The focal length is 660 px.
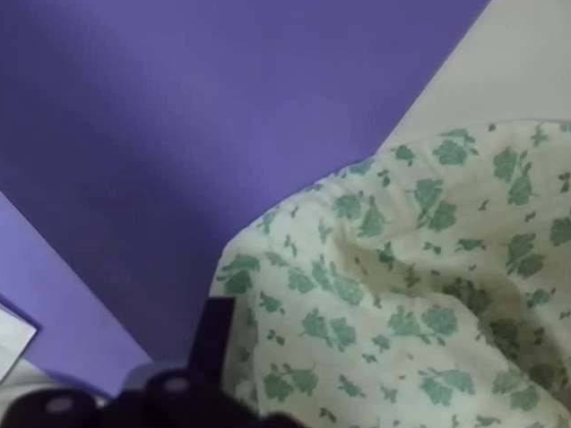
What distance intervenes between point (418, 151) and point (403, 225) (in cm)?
3.5

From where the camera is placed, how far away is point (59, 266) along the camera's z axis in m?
0.34

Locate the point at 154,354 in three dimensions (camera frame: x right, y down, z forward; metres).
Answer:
(-0.069, 0.075, 0.346)

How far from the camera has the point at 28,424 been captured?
0.330ft

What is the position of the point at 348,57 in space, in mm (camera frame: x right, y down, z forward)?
(28, -70, 298)

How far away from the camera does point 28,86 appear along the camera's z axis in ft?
1.04

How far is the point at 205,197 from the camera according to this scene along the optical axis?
322 mm

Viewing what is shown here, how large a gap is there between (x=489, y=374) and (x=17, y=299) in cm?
24.0

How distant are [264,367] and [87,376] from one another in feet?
0.33

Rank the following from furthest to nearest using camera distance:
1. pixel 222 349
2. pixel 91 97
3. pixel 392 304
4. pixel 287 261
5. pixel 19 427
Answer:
pixel 91 97 > pixel 287 261 > pixel 392 304 > pixel 222 349 > pixel 19 427

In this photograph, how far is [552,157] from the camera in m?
0.29

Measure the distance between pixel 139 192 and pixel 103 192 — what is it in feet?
0.06

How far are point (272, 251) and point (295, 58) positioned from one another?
8.8cm

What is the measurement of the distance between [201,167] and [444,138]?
11.4cm

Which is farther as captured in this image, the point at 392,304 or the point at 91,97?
the point at 91,97

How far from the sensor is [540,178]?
0.963 ft

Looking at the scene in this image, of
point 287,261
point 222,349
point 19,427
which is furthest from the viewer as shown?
point 287,261

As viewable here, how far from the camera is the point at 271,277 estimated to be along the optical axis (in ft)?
0.99

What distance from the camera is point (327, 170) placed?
312mm

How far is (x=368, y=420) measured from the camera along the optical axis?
318mm

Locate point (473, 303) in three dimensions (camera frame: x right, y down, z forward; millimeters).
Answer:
(90, 43, 312)

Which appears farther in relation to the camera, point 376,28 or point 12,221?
point 12,221

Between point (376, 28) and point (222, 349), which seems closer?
point (222, 349)
